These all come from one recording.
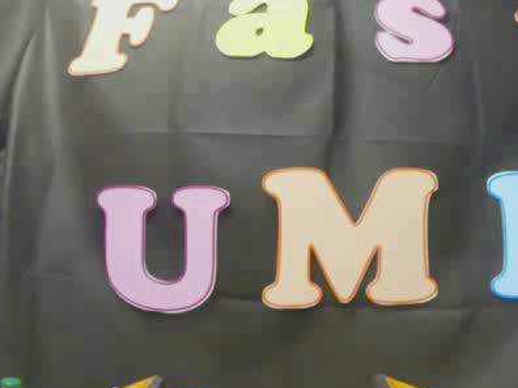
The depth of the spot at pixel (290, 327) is 77.7 cm.
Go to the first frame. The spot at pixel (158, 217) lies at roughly 87.5 cm from the camera.
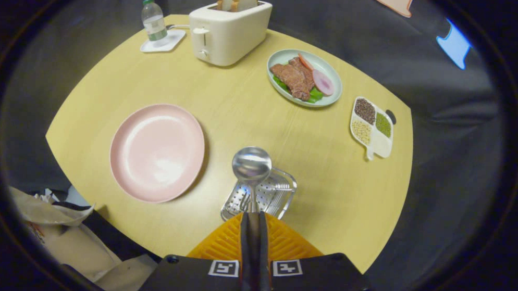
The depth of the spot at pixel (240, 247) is 8.6 cm.
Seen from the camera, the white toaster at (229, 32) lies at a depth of 25.2 cm.
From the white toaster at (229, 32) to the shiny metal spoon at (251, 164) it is 28.6 cm.
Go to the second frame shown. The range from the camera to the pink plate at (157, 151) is 28.6 cm.
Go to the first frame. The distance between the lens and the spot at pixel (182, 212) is 87.0 cm.
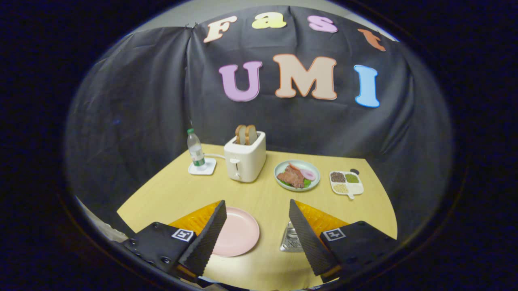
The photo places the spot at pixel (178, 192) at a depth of 44.7 cm.
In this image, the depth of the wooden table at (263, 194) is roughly 46.3 cm.
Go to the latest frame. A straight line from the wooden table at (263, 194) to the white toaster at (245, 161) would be 15.4 cm long.
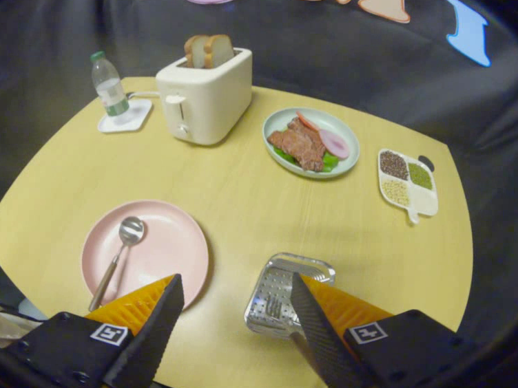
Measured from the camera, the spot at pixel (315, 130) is 42.6 cm away.
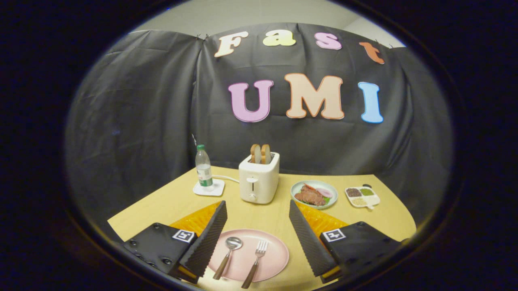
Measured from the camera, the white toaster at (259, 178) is 41.9 cm away.
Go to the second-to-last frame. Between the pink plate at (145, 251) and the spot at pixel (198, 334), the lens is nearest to the spot at pixel (198, 334).
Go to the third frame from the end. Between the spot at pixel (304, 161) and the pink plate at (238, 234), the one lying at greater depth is the spot at pixel (304, 161).
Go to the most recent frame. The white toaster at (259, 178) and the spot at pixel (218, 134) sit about 56.5 cm from each other.
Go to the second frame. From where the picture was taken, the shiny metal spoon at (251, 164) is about 17.9 cm away.
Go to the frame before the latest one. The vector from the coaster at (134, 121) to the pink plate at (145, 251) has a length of 36.7 cm.
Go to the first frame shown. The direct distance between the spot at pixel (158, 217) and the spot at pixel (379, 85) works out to 57.5 cm.
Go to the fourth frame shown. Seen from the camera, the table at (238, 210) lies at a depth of 35.1 cm.
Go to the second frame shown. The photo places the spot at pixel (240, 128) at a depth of 32.6 cm.
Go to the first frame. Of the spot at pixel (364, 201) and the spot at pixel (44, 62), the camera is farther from the spot at pixel (44, 62).
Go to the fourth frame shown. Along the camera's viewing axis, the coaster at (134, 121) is 45.9 cm out.
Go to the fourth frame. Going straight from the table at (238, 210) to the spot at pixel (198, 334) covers 22.5 cm.
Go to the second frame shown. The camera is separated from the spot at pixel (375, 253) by 27.0 cm.
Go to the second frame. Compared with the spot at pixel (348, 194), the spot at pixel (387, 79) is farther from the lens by 13.7 cm.
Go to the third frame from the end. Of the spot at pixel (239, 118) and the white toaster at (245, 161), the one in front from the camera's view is the white toaster at (245, 161).
